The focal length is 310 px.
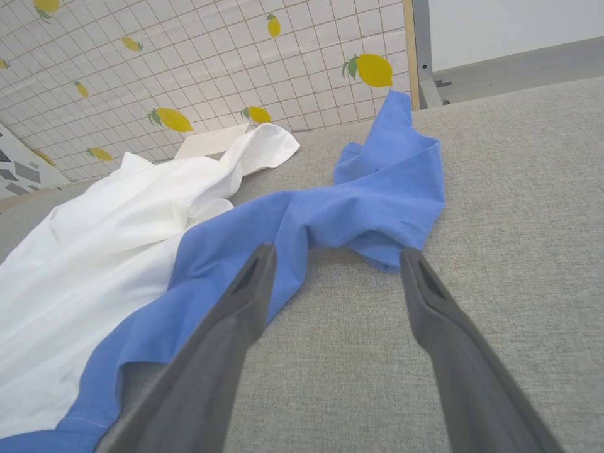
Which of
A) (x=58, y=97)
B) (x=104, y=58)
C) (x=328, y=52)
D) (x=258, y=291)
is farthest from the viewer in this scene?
(x=58, y=97)

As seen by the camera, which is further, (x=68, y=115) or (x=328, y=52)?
(x=68, y=115)

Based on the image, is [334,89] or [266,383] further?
[334,89]

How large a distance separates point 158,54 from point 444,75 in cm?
75.0

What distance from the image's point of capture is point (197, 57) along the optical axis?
75.1 cm

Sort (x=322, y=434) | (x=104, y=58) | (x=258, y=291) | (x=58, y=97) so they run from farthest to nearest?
(x=58, y=97) → (x=104, y=58) → (x=322, y=434) → (x=258, y=291)

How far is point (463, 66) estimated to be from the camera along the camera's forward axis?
0.814m

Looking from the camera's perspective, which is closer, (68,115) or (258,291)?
(258,291)

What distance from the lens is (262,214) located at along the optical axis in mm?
224

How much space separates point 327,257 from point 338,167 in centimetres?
8.3

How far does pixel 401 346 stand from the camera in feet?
0.551

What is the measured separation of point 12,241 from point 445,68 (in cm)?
98.9

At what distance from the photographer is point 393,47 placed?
0.659 metres

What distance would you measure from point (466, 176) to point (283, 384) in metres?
0.194

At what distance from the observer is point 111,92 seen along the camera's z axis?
861 millimetres

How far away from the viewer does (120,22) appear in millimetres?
714

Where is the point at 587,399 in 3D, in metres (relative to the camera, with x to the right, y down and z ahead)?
(0.128, 0.078, 0.127)

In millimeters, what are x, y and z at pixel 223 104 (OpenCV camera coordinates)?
(-205, -322, 840)

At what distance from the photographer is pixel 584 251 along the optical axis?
0.165 m

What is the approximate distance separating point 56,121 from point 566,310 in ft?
4.071

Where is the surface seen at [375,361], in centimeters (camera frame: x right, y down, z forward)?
(4.1, 7.4, 16.8)

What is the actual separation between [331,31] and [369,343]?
686mm

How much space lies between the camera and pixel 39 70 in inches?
32.88
